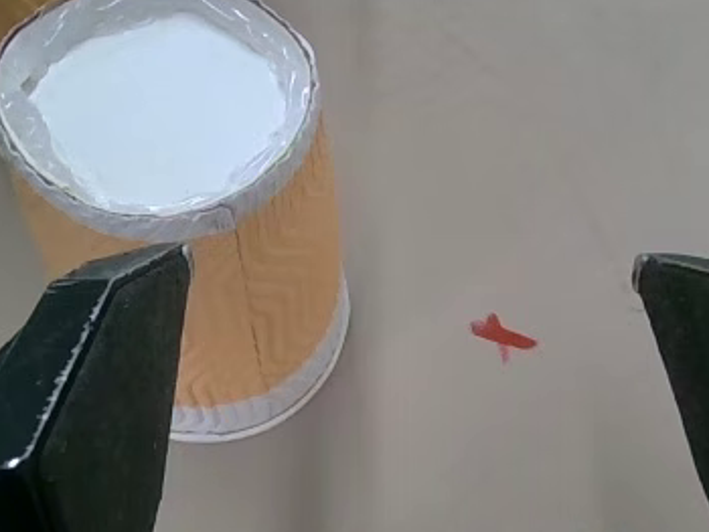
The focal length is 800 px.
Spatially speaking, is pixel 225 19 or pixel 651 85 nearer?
pixel 225 19

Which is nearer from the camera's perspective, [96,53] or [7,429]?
[7,429]

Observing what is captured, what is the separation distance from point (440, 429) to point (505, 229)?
6.2 cm

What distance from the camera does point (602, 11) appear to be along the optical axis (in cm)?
27.1

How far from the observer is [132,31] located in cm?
14.6

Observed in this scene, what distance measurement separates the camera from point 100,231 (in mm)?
135

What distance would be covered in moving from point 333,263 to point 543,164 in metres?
0.091

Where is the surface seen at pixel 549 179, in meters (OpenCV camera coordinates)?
(0.057, -0.026, 0.233)

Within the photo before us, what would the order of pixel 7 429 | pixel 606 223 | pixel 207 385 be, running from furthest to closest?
pixel 606 223 > pixel 207 385 > pixel 7 429

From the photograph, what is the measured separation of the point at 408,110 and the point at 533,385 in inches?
3.67

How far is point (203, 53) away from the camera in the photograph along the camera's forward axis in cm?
14.5

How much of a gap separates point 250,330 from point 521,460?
0.073m

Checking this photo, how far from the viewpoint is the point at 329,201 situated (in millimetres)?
165

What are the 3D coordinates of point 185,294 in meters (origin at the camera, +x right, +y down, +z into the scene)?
(-0.024, 0.004, 0.112)

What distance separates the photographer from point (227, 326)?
158mm

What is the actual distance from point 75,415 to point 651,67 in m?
0.241

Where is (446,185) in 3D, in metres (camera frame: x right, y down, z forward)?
(0.027, -0.023, 0.229)

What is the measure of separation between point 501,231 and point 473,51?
0.070 m

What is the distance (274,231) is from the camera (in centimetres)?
14.7

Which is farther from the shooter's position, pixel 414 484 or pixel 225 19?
pixel 414 484

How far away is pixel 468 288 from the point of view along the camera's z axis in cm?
21.2

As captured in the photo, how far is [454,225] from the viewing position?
0.728 feet

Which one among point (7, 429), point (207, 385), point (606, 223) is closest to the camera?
point (7, 429)
